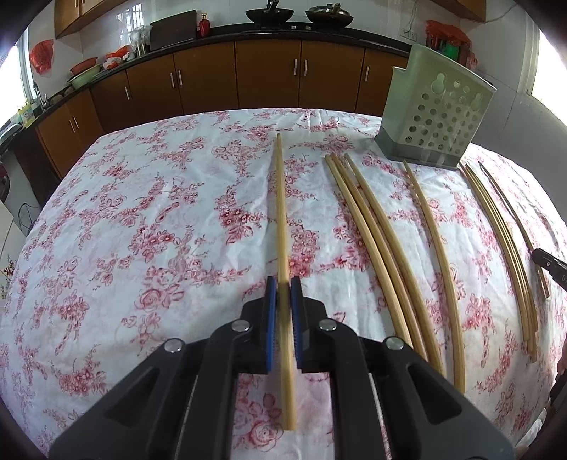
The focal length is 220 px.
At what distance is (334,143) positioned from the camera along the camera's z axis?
0.234 meters

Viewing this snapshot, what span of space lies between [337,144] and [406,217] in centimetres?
11.8

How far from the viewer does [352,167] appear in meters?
0.201

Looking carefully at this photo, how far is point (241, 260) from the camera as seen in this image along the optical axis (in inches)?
5.50

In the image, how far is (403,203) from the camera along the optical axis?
6.98 inches

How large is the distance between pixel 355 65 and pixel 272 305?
1399 mm

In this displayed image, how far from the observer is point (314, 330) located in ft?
0.249

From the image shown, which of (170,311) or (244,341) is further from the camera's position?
(170,311)

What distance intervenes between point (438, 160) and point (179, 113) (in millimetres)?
1466

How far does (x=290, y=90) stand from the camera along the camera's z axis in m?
1.112

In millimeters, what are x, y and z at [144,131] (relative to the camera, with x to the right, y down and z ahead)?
(-222, -160, 272)

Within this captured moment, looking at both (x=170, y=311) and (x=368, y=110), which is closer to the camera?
(x=170, y=311)

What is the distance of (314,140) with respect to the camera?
0.238 metres

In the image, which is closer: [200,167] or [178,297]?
[178,297]

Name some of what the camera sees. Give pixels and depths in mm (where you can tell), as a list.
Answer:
- chopstick [282,212]: 162 mm
- counter [378,43]

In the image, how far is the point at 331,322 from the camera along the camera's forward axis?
7.7cm

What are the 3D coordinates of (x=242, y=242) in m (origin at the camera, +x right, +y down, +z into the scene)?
(-0.028, 0.008, 0.148)

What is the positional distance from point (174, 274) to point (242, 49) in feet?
4.250
